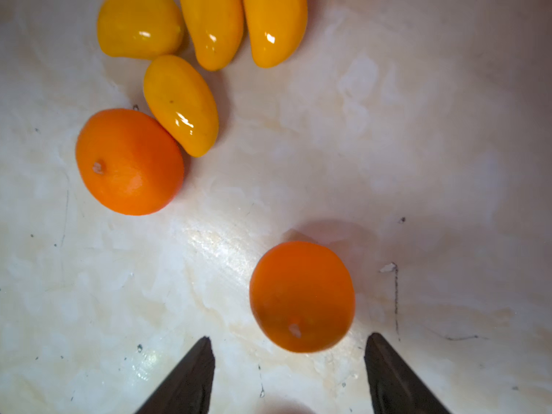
> How far ahead, along the approach direction, is the round orange tangerine at pixel 302,294 from the gripper fingers?
About 6 millimeters.
> Could you tell me the side and height adjustment to line the gripper up with the round orange tangerine at pixel 302,294?
4 millimeters to the right; 22 millimeters up.
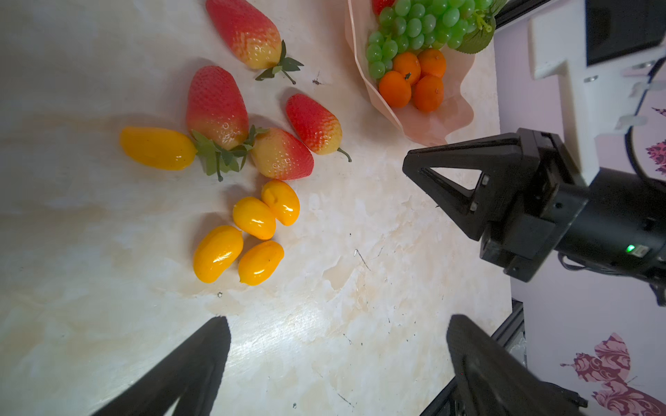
> How far ahead, along the approach direction, is the small strawberry at pixel 250,35 from the gripper fingers?
About 143 millimeters.
> Could you tell me the side and height adjustment to line the gripper up with the fruit bowl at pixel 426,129?
121 millimeters to the right; 28 millimeters up.
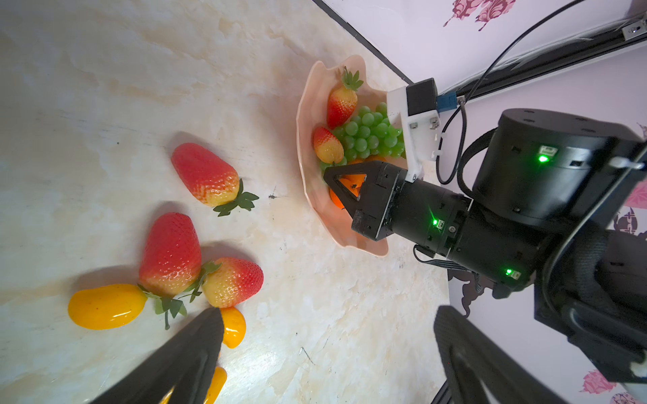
> How far ahead, along the approach direction, is the small strawberry at pixel 234,282 from the gripper fingers?
About 82 millimeters.
> Could you tell me the side and height adjustment to line the gripper up with the fruit bowl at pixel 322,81?
4 millimeters to the left; 78 millimeters up.
